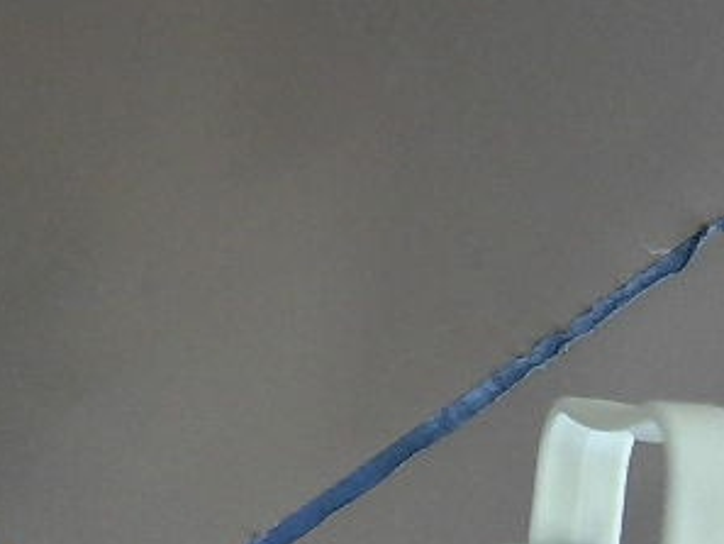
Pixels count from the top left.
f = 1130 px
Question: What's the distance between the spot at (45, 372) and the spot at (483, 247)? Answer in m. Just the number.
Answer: 0.165

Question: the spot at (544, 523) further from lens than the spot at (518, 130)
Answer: No.

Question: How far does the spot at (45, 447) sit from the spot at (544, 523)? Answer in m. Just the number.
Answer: 0.229

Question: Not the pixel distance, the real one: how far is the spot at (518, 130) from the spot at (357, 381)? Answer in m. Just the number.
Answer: 0.108

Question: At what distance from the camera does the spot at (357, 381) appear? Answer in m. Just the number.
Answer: 0.418

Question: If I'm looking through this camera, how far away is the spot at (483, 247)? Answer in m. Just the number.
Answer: 0.409

